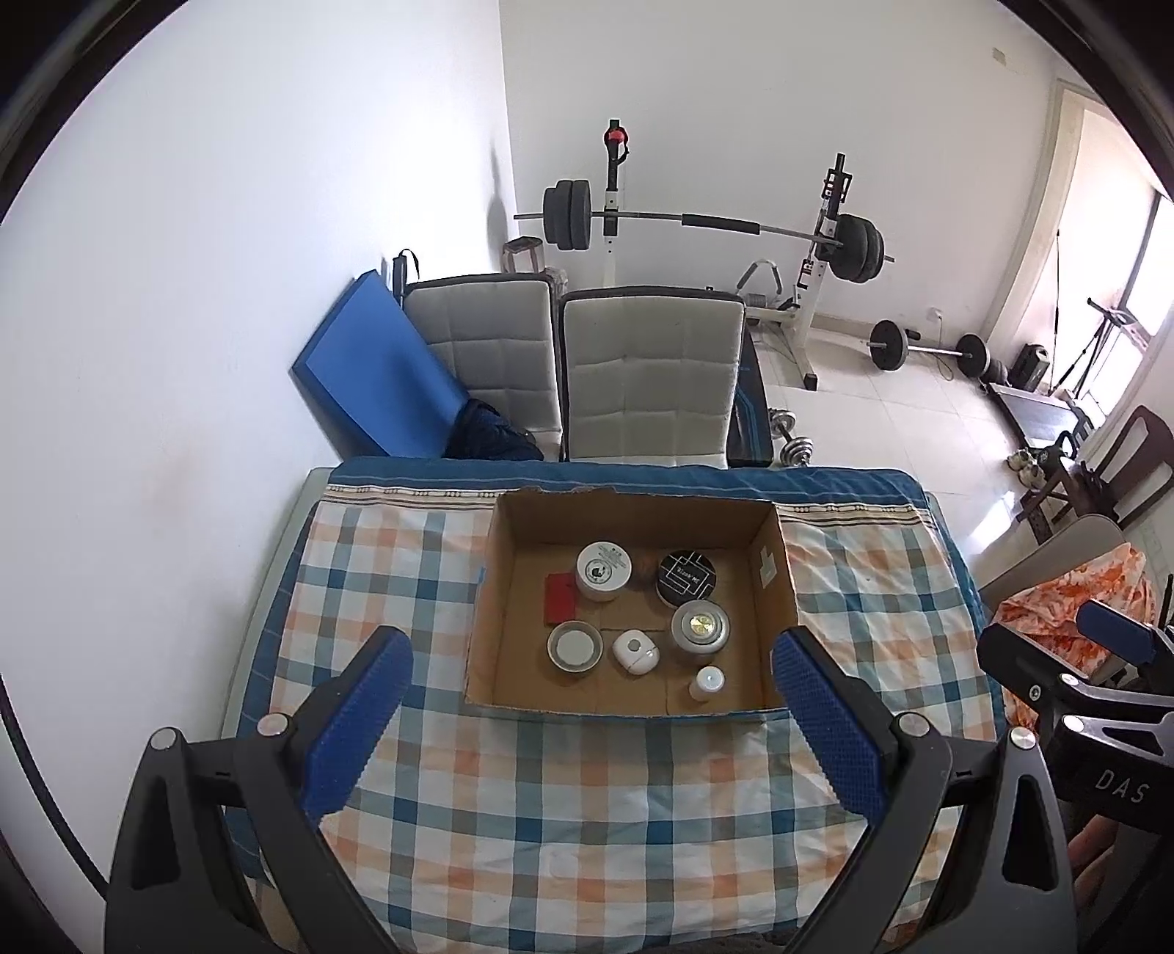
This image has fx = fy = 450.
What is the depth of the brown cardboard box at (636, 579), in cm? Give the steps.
True span: about 26.0 cm
Edge pixels: (626, 716), (643, 495)
Span in the image = sqrt((643 - 626)^2 + (716 - 495)^2) = 222 px
Depth = focal length * true span / span in the image = 450 * 26.0 / 222 = 52.7 cm
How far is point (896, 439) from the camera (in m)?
1.74
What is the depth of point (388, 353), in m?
0.84
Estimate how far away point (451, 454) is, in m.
1.02
